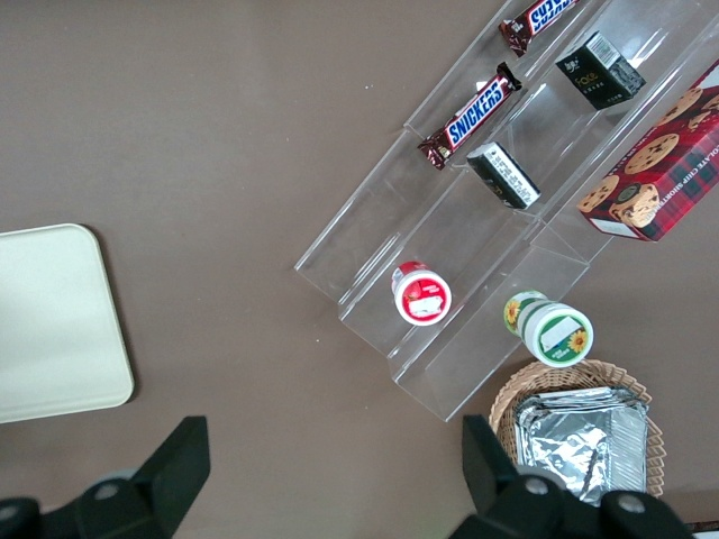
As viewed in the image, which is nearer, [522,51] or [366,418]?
[522,51]

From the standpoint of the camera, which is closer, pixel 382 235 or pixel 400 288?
pixel 400 288

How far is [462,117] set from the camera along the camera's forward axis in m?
0.491

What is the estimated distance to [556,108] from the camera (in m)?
0.562

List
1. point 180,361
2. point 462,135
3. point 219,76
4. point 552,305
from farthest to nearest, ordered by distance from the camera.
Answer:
point 180,361, point 219,76, point 462,135, point 552,305

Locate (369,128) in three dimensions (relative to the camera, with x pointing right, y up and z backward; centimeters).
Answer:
(0.3, 17.6, -56.8)

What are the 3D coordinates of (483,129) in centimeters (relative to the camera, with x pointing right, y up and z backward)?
(14.6, 17.1, -55.7)

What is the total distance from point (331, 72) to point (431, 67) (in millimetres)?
125

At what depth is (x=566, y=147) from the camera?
57.1cm

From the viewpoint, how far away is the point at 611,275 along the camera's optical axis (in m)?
0.610

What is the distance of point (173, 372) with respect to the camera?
0.618 metres

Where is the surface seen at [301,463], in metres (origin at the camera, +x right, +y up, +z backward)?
(-0.094, -0.285, -0.646)

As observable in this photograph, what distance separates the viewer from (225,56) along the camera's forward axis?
546 millimetres

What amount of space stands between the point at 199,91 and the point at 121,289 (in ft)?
0.908

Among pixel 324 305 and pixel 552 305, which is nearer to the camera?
pixel 552 305

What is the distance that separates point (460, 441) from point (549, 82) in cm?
51.3

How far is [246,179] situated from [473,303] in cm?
33.0

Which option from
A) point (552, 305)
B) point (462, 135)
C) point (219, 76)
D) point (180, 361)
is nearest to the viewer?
point (552, 305)

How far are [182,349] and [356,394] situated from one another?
0.248 metres

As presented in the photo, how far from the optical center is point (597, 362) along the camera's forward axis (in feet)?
1.960

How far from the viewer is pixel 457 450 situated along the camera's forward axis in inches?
26.55

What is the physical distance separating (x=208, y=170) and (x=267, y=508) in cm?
48.9

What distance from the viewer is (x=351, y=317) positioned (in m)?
0.597
